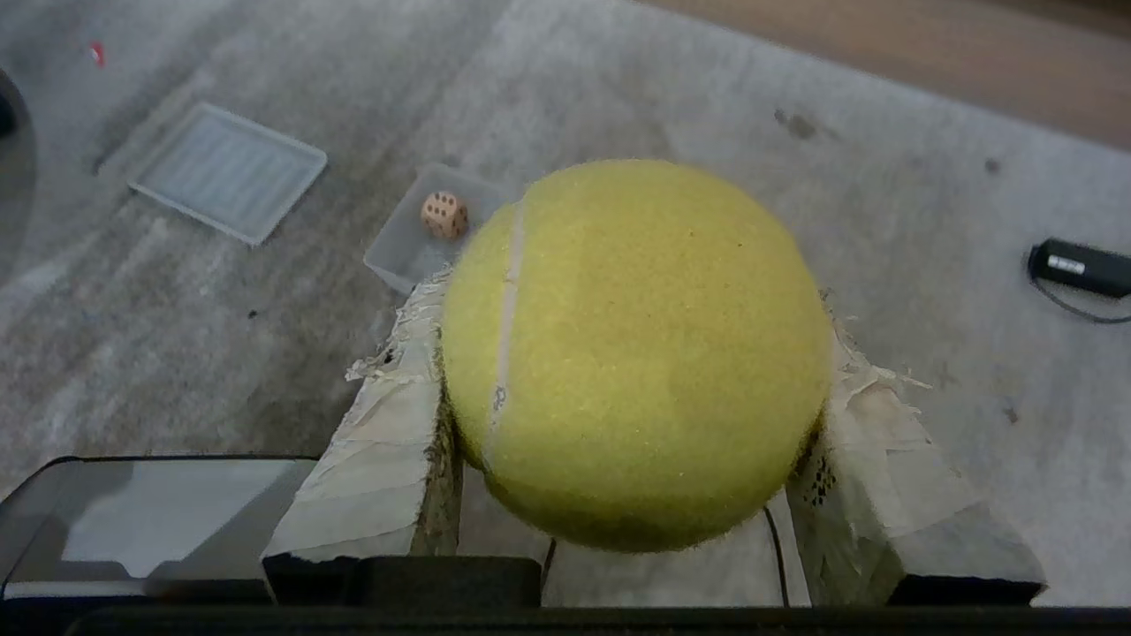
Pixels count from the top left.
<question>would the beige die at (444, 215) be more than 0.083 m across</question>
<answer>no</answer>
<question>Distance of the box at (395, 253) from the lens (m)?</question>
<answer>about 0.816 m</answer>
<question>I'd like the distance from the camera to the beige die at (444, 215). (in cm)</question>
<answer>about 78.0 cm</answer>
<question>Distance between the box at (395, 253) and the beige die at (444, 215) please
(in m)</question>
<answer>about 0.098 m</answer>
